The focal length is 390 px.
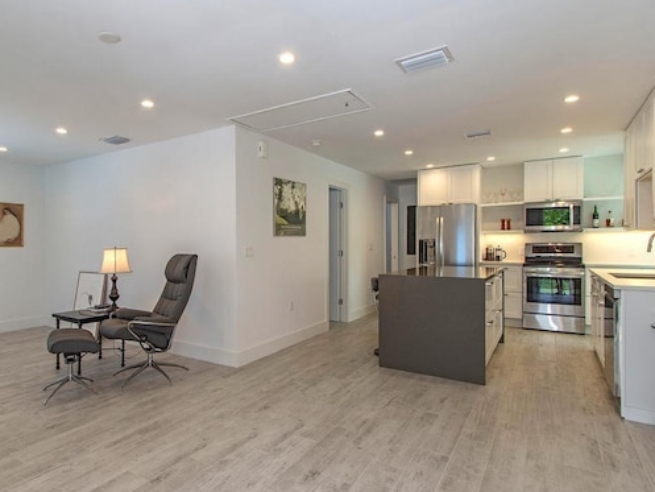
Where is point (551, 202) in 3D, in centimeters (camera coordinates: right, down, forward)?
(329, -63, 620)

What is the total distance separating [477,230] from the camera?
651 centimetres

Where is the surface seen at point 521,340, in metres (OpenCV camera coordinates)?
(2.56, 1.28, 5.45)

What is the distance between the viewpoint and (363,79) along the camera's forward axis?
3121 millimetres

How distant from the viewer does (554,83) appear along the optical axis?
10.9ft

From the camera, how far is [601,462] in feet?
7.99

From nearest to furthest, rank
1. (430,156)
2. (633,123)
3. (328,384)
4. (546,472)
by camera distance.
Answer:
(546,472)
(328,384)
(633,123)
(430,156)

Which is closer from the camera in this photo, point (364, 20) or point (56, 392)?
point (364, 20)

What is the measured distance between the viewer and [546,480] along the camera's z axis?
2.22 meters

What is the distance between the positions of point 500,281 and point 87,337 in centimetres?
454

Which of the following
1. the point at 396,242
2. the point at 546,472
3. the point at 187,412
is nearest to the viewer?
the point at 546,472

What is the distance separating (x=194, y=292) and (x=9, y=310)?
3.73 metres

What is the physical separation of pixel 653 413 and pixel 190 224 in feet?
14.6

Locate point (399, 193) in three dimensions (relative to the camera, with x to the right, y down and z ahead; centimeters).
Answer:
(152, -113, 873)

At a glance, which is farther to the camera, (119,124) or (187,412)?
(119,124)

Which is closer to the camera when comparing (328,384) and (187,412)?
(187,412)

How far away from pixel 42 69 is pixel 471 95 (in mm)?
3361

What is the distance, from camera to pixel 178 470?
7.08ft

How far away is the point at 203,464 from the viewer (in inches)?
87.6

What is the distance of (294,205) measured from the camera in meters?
5.12

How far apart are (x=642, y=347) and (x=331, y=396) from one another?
7.67 feet

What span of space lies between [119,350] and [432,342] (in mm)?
3687

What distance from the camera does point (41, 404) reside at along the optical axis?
118 inches
